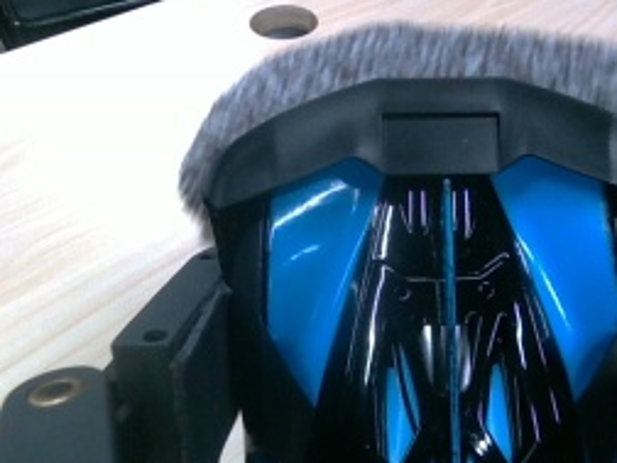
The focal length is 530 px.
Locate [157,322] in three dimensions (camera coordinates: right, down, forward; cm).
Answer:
(-2.0, 1.2, 7.4)

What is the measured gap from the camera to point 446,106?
7.9 cm

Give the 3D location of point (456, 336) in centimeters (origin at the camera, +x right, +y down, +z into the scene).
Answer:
(2.1, 1.5, 7.4)

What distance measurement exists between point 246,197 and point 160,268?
18.1 centimetres

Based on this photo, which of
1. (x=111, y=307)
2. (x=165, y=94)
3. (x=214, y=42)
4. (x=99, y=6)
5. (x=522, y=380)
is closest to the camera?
(x=522, y=380)

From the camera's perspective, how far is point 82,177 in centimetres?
29.8

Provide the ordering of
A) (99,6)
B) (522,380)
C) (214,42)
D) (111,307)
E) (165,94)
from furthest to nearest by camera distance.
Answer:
(99,6) > (214,42) > (165,94) > (111,307) > (522,380)

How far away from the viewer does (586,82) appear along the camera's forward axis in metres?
0.103

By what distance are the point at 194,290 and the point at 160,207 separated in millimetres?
208

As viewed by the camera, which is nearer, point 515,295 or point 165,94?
point 515,295

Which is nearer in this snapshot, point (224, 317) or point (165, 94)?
point (224, 317)

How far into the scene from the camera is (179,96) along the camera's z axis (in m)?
0.342

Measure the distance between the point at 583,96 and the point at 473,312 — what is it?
58 mm

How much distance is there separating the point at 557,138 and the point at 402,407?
0.149 ft

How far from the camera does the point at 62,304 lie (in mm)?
246

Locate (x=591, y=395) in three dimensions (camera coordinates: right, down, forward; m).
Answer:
(0.041, 0.024, 0.071)

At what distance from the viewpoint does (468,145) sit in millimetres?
77

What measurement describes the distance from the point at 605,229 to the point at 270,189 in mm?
51

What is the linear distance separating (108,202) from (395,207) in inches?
9.21

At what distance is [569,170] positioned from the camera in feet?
0.243

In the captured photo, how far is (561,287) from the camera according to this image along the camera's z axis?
0.073 meters

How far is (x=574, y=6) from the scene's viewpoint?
0.403 m

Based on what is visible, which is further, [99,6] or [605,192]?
[99,6]
